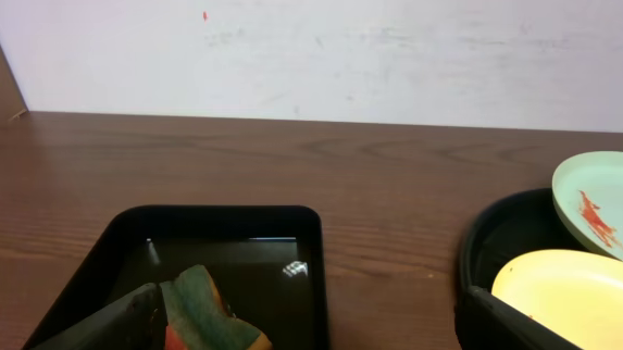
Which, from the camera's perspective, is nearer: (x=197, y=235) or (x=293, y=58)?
(x=197, y=235)

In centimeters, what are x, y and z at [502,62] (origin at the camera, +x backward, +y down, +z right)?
(-54.6, -17.4, 29.6)

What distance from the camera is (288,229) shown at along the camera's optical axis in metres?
0.346

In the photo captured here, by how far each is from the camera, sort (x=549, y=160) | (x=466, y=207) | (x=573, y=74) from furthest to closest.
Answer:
1. (x=573, y=74)
2. (x=549, y=160)
3. (x=466, y=207)

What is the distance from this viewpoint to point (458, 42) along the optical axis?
53.2cm

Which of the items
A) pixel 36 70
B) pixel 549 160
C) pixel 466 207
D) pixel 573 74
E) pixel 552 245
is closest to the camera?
pixel 552 245

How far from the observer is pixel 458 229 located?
376 millimetres

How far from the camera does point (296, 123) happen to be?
2.005 feet

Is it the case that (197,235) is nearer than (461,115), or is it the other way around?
(197,235)

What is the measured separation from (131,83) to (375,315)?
553 millimetres

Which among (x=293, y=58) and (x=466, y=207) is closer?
(x=466, y=207)

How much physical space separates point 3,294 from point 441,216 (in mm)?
422

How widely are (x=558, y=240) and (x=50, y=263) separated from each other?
49.4 cm

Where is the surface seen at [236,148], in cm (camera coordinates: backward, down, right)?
(-52.9, -4.0, -11.2)

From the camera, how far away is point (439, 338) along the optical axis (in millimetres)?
266

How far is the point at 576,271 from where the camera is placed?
0.999 ft

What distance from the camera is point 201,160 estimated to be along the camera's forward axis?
0.495 meters

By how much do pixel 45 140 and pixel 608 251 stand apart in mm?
731

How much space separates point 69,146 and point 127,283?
33.5cm

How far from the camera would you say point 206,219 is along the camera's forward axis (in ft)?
1.113

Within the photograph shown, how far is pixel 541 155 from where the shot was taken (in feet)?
1.711

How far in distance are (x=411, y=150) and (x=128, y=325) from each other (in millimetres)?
493

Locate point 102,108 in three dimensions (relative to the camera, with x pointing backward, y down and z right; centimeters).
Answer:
(-63.2, -12.0, -37.6)
